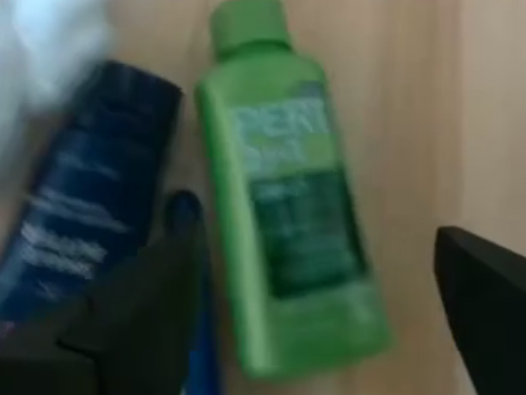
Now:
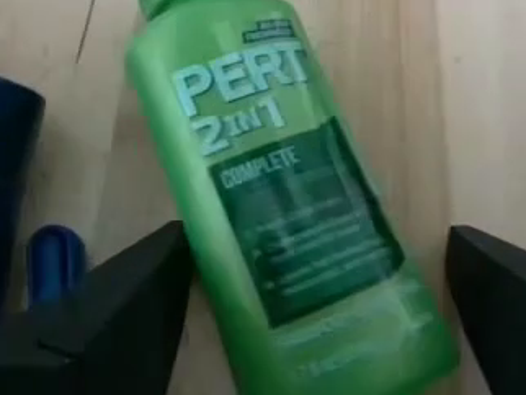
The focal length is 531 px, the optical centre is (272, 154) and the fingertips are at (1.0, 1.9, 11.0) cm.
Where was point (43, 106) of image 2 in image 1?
[182, 98]
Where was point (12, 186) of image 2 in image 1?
[160, 156]
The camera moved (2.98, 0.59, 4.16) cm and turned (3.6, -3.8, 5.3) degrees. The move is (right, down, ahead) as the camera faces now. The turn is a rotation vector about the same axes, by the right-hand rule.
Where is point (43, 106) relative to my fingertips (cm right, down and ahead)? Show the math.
Match in image 1: (182, 98)
Lens distortion: small
Without the rotation = (182, 98) rotated by (-3.6, 3.8, -5.3) degrees = (215, 139)
Disparity in x = 215 - 43 = 172 px
Pixels from centre = 215 - 272 = -57 px
Depth = (focal length * move right - pixels from centre * move ahead) / disparity = (531 * 2.98 - (-57) * 4.16) / 172 = (1582.38 - (-237.12)) / 172 = 1819.5 / 172 = 10.6 cm
Right of the camera = (x - centre x) * depth / focal length = (43 - 272) * 10.6 / 531 = -4.6 cm
Down from the camera = (y - centre y) * depth / focal length = (106 - 154) * 10.6 / 531 = -1.0 cm
From the fingertips = (right, down, depth) - fingertips = (-4.6, -1.0, 10.6) - (1.0, 1.9, 11.0) = (-5.6, -2.9, -0.4) cm
Between the fingers? no
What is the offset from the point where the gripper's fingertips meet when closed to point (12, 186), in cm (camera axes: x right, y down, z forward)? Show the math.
Match in image 1: (160, 156)
Lens distortion: small
Without the rotation = (160, 156) rotated by (-3.6, 3.8, -5.3) degrees = (198, 198)
Disparity in x = 198 - 12 = 186 px
Pixels from centre = 198 - 272 = -74 px
Depth = (focal length * move right - pixels from centre * move ahead) / disparity = (531 * 2.98 - (-74) * 4.16) / 186 = (1582.38 - (-307.84)) / 186 = 1890.22 / 186 = 10.2 cm
Right of the camera = (x - centre x) * depth / focal length = (12 - 272) * 10.2 / 531 = -5.0 cm
Down from the camera = (y - centre y) * depth / focal length = (186 - 154) * 10.2 / 531 = 0.6 cm
From the fingertips = (right, down, depth) - fingertips = (-5.0, 0.6, 10.2) - (1.0, 1.9, 11.0) = (-6.0, -1.3, -0.8) cm
Between the fingers? no
